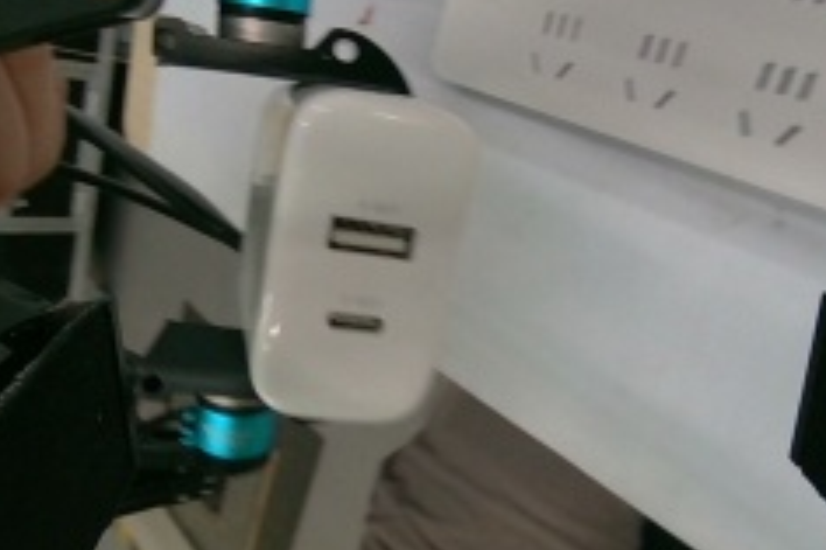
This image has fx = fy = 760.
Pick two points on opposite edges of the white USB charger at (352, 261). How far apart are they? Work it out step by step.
Physical span ~ 4.9 cm
Edges: (330, 418), (376, 95)
Span in the image = sqrt((376 - 330)**2 + (418 - 95)**2) = 326 px
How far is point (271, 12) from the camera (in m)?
0.12
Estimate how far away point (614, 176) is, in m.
0.29
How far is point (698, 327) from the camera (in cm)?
27.6
